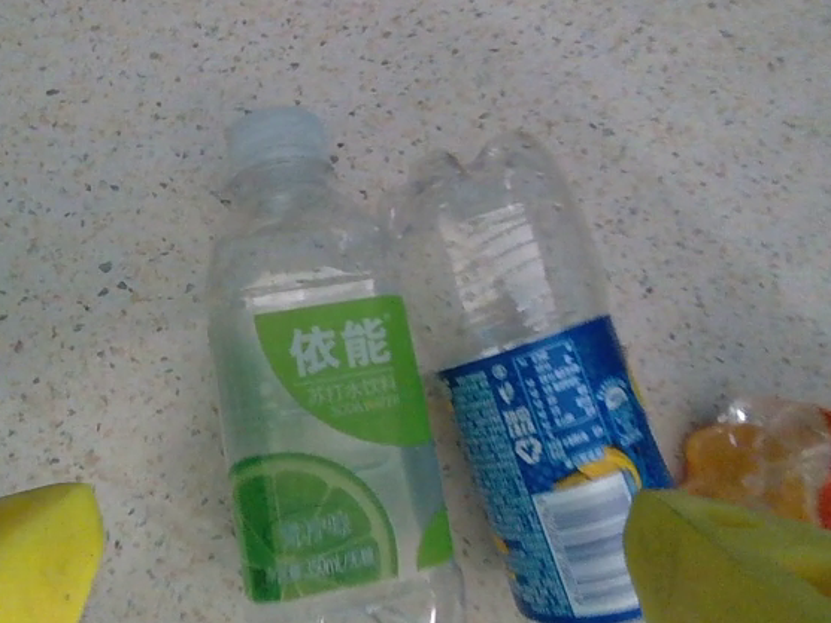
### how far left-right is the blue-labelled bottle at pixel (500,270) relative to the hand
3.8cm to the right.

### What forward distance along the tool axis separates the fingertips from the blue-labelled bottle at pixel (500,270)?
8.1cm.

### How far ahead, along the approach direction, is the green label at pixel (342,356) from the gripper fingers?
6.2cm.

